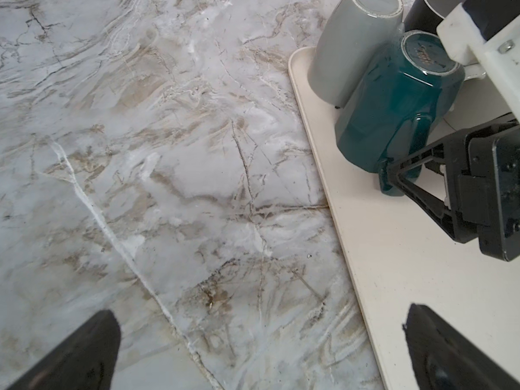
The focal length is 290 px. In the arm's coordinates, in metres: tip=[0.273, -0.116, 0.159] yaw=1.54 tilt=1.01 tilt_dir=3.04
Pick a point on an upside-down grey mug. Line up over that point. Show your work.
Upside-down grey mug: at (349, 41)
Going straight down, the gripper lands at: (243, 336)
Offset right in the picture ≈ 0.090 m
Offset up in the picture ≈ 0.230 m
Picture right, in the arm's axes = (cos(yaw), sin(yaw)) = (cos(1.54), sin(1.54)) = (0.031, 1.000)
Picture up, in the arm's axes = (-sin(yaw), cos(yaw)) = (-1.000, 0.031)
Move = offset right × picture right + offset up × picture up = 0.090 × (0.031, 1.000) + 0.230 × (-1.000, 0.031) = (-0.227, 0.097) m
New position = tip + move = (0.273, -0.116) + (-0.227, 0.097) = (0.046, -0.019) m
Distance to move = √((-0.227)² + 0.097²) = 0.247 m
Lined up before the move (within 0.02 m)? 0.247 ≥ 0.02, so no
